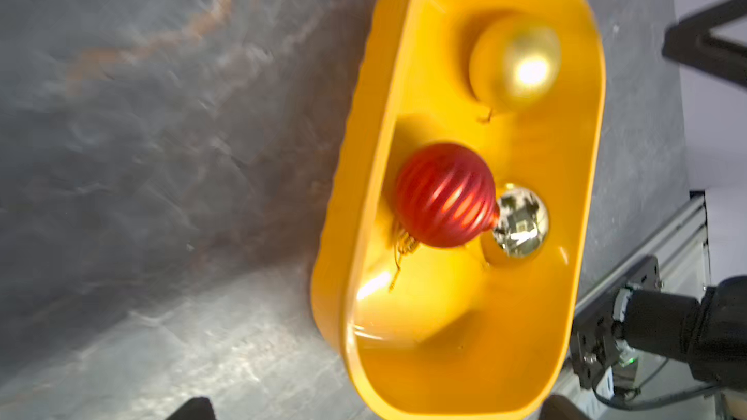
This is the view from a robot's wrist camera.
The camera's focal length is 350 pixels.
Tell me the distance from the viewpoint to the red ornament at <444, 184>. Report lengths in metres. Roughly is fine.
roughly 0.18 m

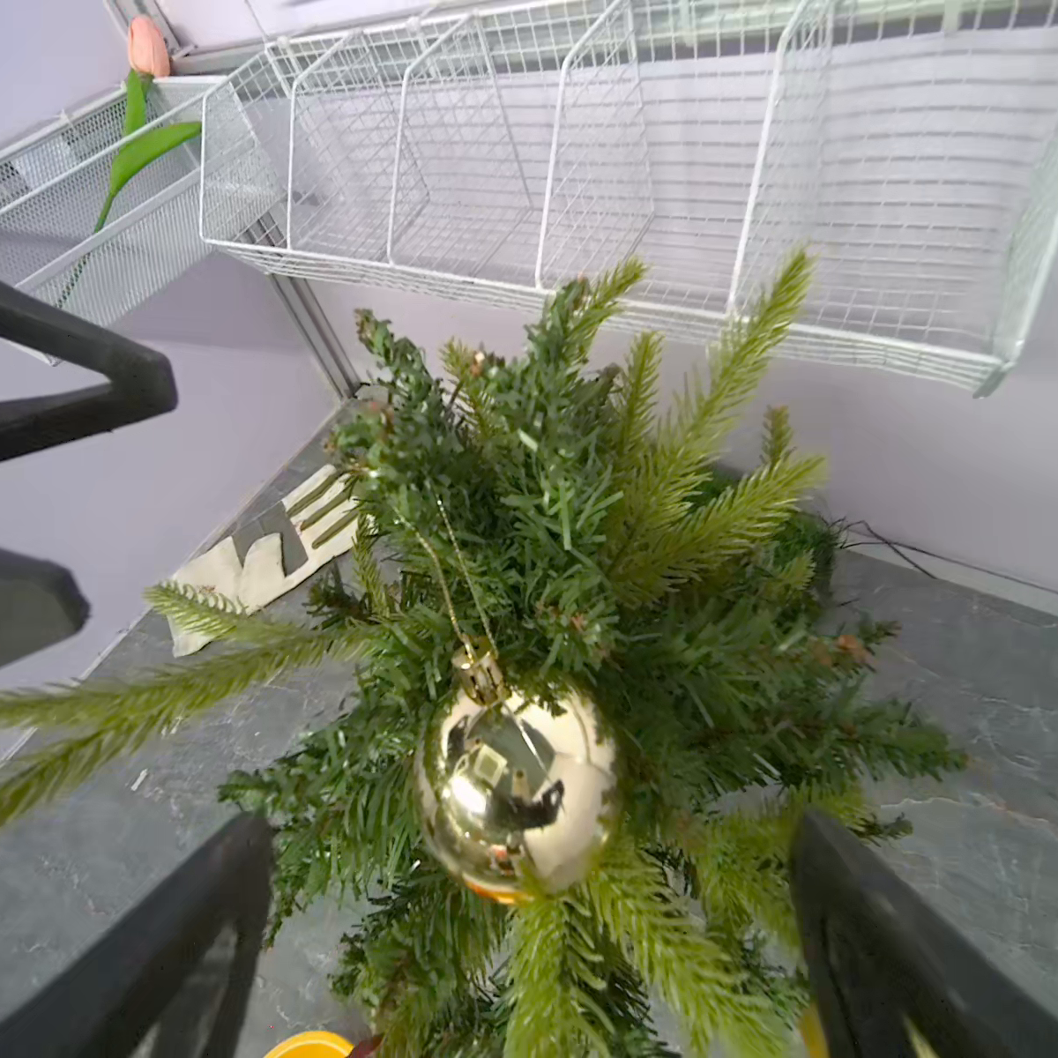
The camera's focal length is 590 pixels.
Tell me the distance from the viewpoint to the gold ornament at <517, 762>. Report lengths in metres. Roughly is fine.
roughly 0.14 m

